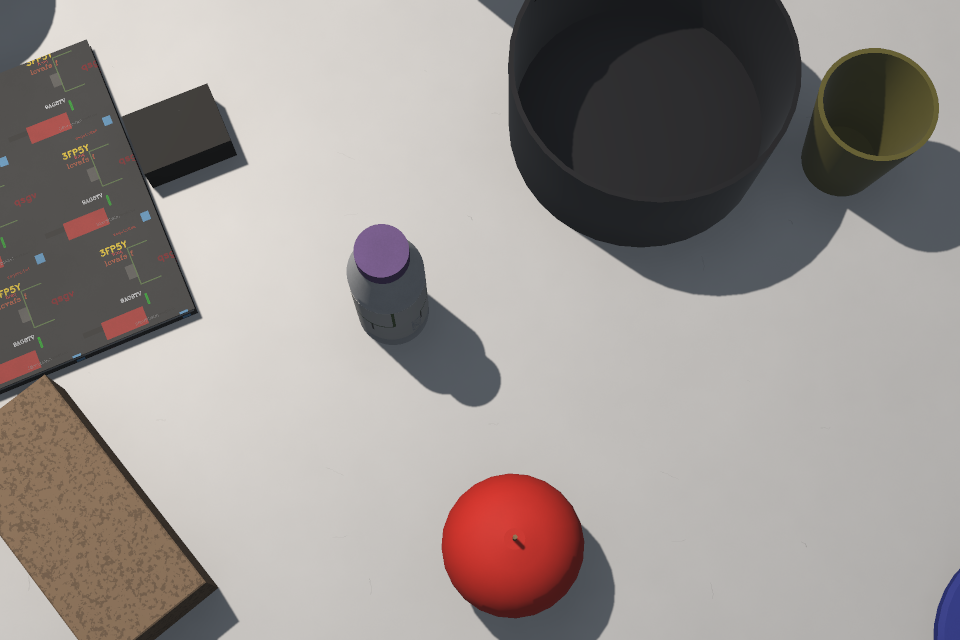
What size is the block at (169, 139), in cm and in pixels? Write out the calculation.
Real span ≈ 5.6 cm
Edge pixels: (136, 152), (221, 119)
Span in pixels = √((221 - 136)² + (152 - 119)²) = 91 px
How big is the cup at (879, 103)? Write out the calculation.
Real span ≈ 9.6 cm
Edge pixels: (801, 161), (923, 71)
Span in pixels = √((923 - 801)² + (161 - 71)²) = 152 px
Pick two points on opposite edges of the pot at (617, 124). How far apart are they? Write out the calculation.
Real span ≈ 16.3 cm
Edge pixels: (509, 124), (788, 124)
Span in pixels = 788 - 509 = 279 px
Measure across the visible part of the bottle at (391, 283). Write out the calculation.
Real span ≈ 4.2 cm
Edge pixels: (350, 290), (425, 278)
Span in pixels = √((425 - 350)² + (290 - 278)²) = 76 px
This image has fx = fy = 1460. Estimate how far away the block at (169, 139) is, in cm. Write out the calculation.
Depth = focal length × real span / span in pixels = 1460 × 5.6 / 91 = 89.8 cm
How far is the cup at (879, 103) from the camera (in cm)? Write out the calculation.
Depth = focal length × real span / span in pixels = 1460 × 9.6 / 152 = 92.2 cm
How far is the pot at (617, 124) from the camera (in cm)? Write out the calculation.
Depth = focal length × real span / span in pixels = 1460 × 16.3 / 279 = 85.3 cm
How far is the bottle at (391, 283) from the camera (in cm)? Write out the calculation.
Depth = focal length × real span / span in pixels = 1460 × 4.2 / 76 = 80.7 cm
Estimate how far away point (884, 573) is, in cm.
87.1
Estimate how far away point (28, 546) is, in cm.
82.7
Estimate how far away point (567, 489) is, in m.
0.882
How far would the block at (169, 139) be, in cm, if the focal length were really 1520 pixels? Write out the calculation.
Depth = focal length × real span / span in pixels = 1520 × 5.6 / 91 = 93.5 cm
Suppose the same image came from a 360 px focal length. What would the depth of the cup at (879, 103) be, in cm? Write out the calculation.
Depth = focal length × real span / span in pixels = 360 × 9.6 / 152 = 22.7 cm
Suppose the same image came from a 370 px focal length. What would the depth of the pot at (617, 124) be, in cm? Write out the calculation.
Depth = focal length × real span / span in pixels = 370 × 16.3 / 279 = 21.6 cm
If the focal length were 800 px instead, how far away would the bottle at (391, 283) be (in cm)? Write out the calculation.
Depth = focal length × real span / span in pixels = 800 × 4.2 / 76 = 44.2 cm
